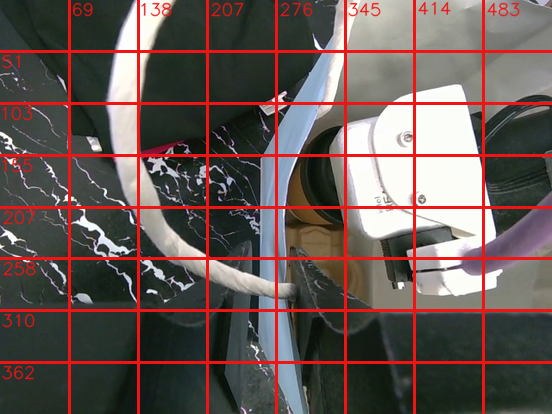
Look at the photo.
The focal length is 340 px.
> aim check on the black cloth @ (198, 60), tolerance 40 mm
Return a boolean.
false
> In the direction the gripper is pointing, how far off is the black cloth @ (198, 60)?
262 mm
